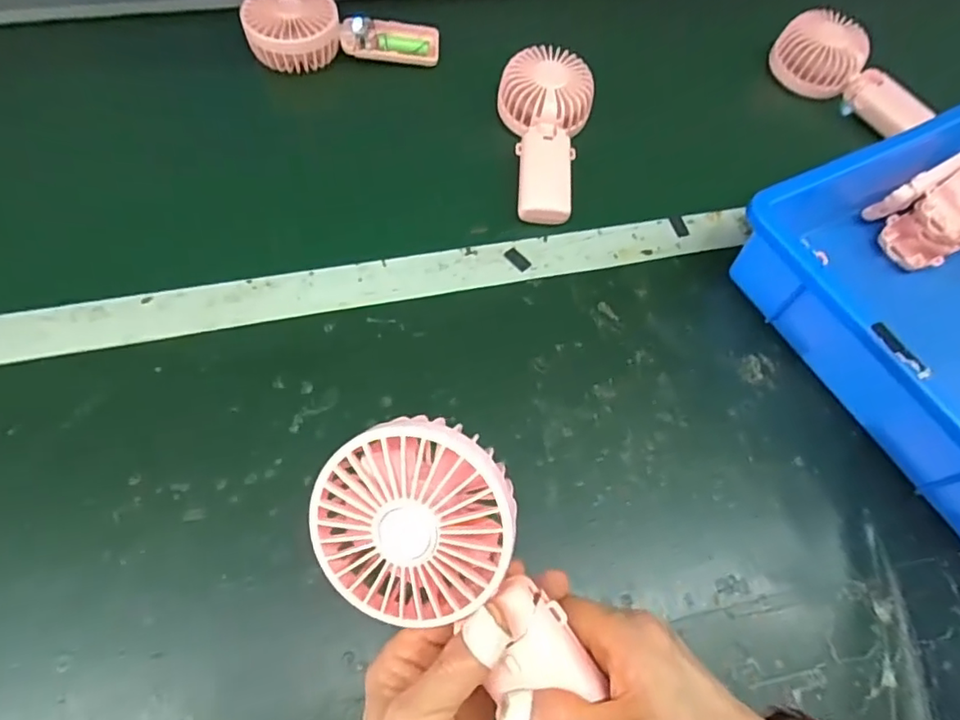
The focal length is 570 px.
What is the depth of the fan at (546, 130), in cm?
52.0
